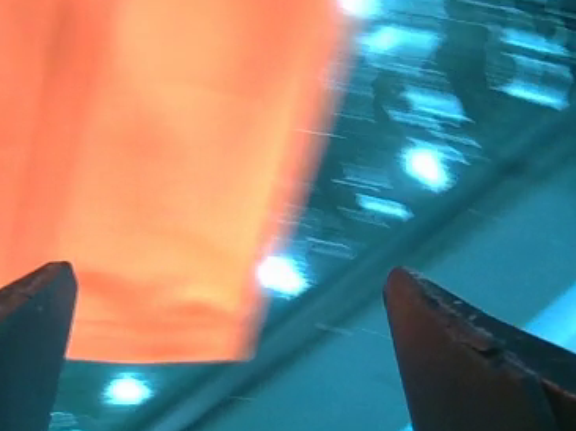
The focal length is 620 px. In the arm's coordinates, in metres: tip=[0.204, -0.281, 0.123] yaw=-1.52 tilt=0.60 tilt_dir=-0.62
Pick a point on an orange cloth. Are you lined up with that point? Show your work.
Orange cloth: pixel (32, 43)
Going straight down, the gripper lands at: (123, 147)
Offset right in the image ≈ -0.030 m
Offset up in the image ≈ 0.043 m
Image right, in the arm's axes = (cos(yaw), sin(yaw)) = (cos(-1.52), sin(-1.52)) = (0.051, -0.999)
Image up, in the arm's axes = (-sin(yaw), cos(yaw)) = (0.999, 0.051)
Move = offset right * image right + offset up * image up = -0.030 * (0.051, -0.999) + 0.043 * (0.999, 0.051) = (0.041, 0.032) m
Target = tip + move = (0.204, -0.281) + (0.041, 0.032) = (0.245, -0.249) m
Distance to move = sqrt(0.041^2 + 0.032^2) = 0.052 m
Lined up (within 0.02 m)? 0.052 >= 0.02, so no
